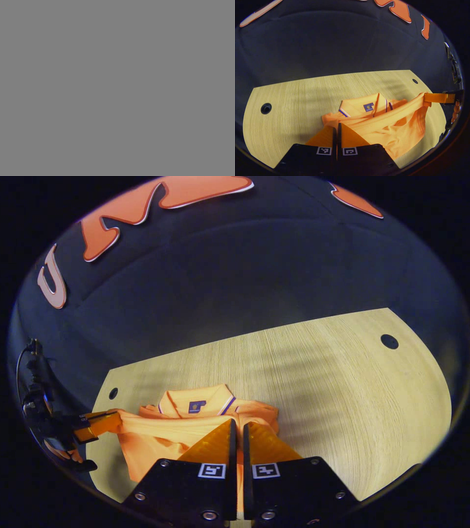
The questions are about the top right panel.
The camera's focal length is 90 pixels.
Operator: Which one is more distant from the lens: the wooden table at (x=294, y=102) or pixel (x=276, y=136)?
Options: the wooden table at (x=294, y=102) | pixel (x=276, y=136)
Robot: the wooden table at (x=294, y=102)
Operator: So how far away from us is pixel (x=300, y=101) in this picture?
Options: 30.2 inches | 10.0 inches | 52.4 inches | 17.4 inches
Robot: 10.0 inches
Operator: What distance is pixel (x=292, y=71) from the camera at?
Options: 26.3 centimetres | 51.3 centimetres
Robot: 26.3 centimetres
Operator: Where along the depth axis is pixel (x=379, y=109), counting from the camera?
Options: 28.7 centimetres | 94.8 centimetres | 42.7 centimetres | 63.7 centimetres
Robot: 28.7 centimetres
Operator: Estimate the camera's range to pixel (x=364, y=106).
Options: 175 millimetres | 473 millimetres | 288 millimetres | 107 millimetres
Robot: 288 millimetres
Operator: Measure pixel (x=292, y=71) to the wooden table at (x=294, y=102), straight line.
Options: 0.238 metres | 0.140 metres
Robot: 0.140 metres
